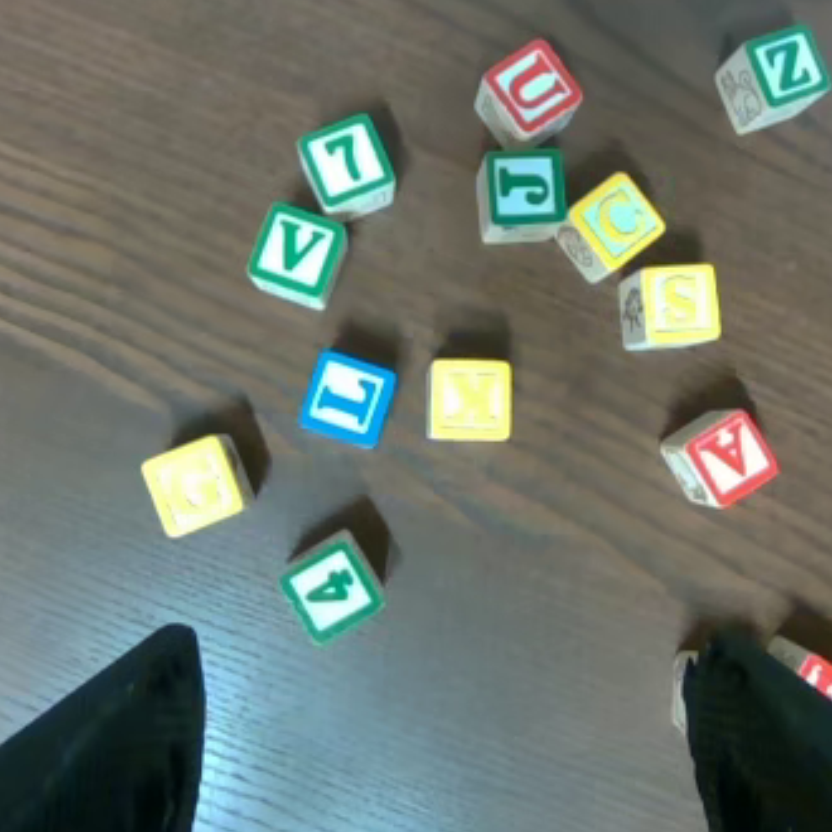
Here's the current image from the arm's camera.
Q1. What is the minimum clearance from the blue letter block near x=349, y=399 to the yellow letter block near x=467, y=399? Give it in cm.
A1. 1.3 cm

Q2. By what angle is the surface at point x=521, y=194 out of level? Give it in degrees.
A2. 2°

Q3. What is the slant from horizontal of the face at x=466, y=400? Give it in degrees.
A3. 3°

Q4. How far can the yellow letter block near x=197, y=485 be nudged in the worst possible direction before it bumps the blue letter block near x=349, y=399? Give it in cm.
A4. 2.7 cm

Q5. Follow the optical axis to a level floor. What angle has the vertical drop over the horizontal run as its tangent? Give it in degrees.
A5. 87°

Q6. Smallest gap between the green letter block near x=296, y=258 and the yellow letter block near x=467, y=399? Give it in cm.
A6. 4.7 cm

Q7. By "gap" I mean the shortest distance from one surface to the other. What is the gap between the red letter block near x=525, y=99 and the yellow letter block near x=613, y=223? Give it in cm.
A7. 2.9 cm

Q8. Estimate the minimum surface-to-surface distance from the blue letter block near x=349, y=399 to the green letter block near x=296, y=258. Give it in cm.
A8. 1.7 cm

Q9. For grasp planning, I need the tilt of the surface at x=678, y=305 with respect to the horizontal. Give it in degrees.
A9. 6°

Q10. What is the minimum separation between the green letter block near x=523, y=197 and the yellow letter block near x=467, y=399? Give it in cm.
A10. 5.2 cm

